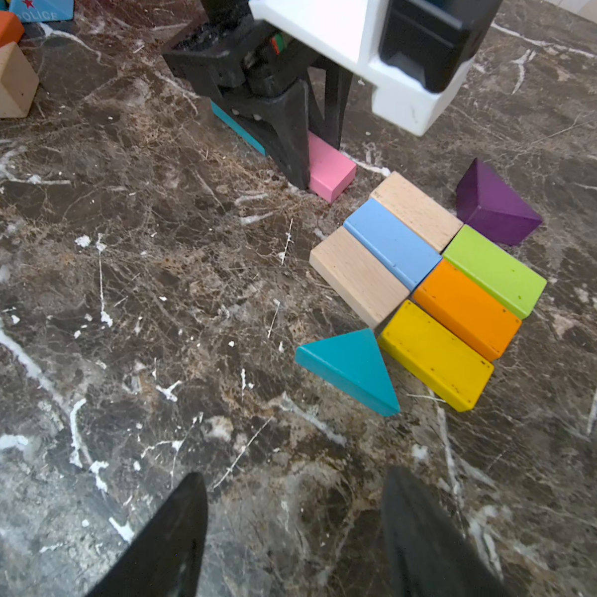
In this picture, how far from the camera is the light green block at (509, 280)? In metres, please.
0.209 metres

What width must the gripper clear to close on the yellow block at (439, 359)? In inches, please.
1.2 inches

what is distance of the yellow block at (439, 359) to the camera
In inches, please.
7.4 inches

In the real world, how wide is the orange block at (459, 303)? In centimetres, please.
3.2 centimetres

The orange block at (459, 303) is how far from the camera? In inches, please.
7.9 inches

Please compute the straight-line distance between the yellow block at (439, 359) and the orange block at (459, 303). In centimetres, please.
3.7 centimetres

